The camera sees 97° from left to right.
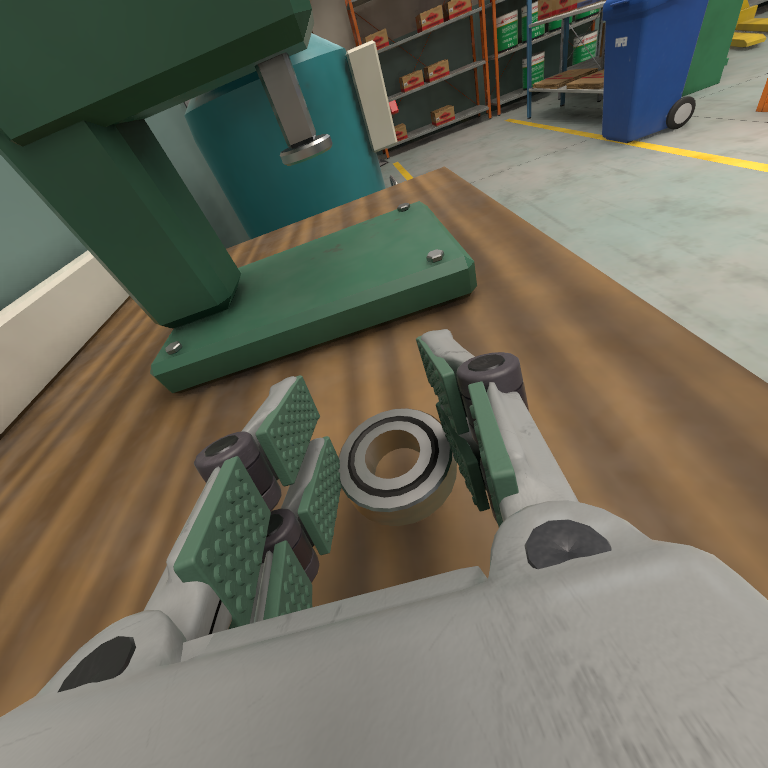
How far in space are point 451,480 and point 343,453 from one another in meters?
0.05

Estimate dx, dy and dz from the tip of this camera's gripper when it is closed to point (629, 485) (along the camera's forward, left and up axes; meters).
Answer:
(0.033, -0.120, -0.032)

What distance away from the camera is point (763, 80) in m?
2.83

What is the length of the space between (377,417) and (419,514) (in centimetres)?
4.9

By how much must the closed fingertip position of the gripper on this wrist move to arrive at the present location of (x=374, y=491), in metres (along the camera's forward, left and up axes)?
(0.006, 0.002, -0.026)

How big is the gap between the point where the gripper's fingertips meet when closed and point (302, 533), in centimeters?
4.4

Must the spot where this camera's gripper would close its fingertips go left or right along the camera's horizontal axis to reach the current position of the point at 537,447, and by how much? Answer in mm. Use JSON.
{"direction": "right", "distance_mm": 29}

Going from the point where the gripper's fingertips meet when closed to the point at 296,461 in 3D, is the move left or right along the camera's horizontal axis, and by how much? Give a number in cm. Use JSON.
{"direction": "left", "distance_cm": 2.6}

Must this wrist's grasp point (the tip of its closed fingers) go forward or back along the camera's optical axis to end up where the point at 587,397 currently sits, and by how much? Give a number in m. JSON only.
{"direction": "forward", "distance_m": 0.073}

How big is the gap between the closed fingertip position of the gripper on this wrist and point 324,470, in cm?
2.7

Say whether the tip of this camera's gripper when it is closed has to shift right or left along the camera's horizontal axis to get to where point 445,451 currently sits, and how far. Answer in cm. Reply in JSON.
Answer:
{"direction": "right", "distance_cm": 2.8}

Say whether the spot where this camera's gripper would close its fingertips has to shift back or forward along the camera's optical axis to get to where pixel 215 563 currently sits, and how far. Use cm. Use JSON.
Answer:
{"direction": "back", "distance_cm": 6.8}

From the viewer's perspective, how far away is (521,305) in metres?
0.28

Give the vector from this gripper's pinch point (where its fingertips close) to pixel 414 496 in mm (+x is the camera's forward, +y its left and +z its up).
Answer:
(0, -14, -26)

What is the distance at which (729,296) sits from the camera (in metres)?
1.32

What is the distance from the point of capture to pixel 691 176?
206.2 centimetres

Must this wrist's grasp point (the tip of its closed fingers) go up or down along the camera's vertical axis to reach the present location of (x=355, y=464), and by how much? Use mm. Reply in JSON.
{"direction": "down", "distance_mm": 18}

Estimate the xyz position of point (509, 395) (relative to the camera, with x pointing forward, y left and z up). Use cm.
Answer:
(7.8, -2.9, -0.3)

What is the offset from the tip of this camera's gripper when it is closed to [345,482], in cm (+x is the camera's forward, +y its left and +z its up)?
(1.4, 1.4, -2.5)

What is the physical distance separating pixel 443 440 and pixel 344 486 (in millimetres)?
46
